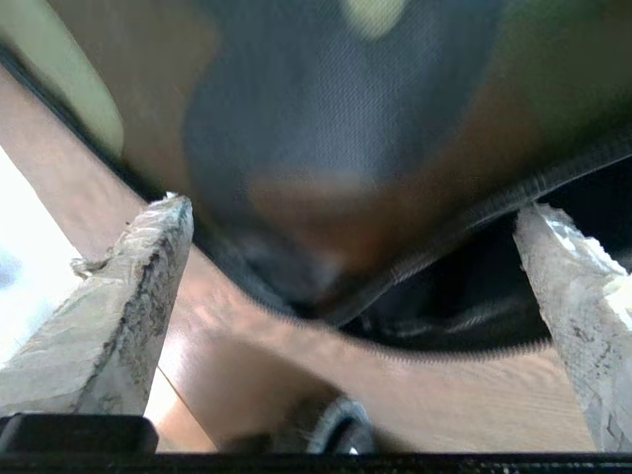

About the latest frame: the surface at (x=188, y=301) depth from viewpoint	0.539 metres
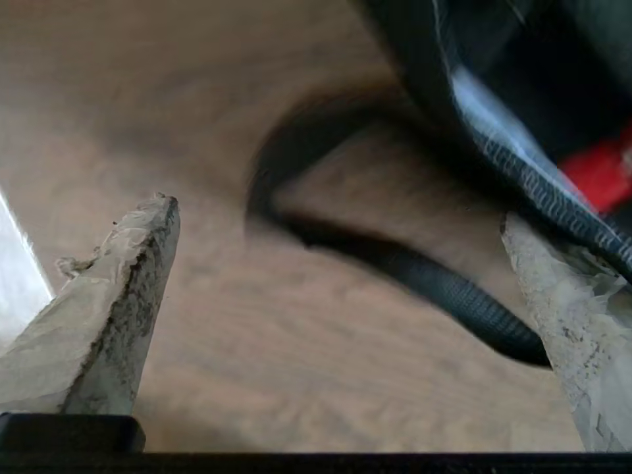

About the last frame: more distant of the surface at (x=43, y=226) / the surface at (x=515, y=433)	the surface at (x=43, y=226)
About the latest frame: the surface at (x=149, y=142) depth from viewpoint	0.309 metres
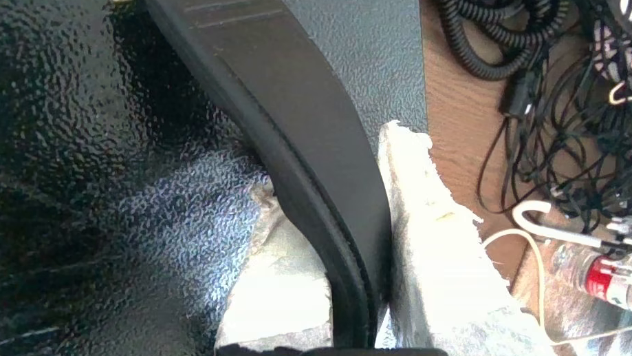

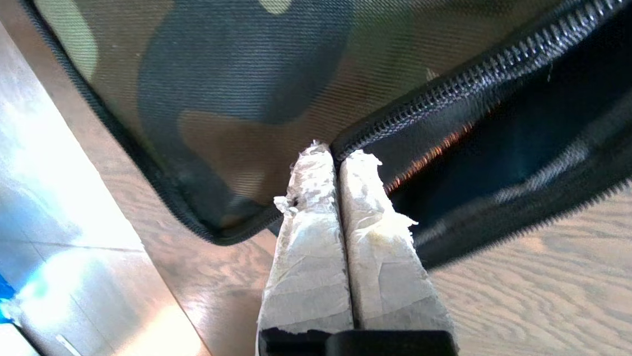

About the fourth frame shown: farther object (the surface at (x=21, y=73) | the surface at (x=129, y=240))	the surface at (x=129, y=240)
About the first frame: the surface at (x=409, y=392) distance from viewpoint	0.430 metres
